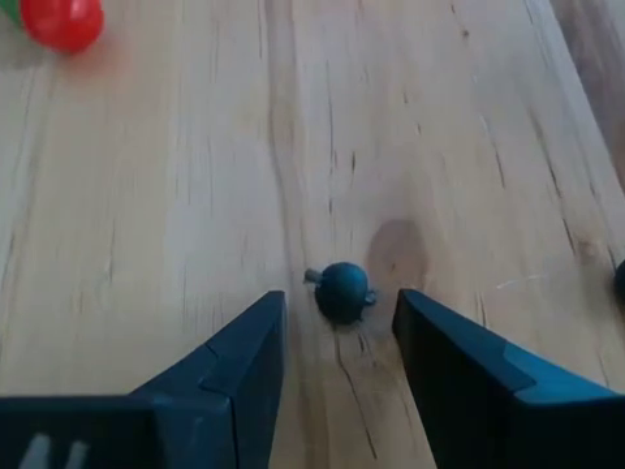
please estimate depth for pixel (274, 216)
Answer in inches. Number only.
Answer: 5
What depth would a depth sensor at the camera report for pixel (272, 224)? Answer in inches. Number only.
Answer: 5
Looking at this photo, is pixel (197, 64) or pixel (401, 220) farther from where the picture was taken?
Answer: pixel (197, 64)
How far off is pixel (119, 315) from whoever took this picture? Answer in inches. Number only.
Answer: 5
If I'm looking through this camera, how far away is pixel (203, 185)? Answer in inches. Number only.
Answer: 5
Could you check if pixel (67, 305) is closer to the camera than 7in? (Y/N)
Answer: Y
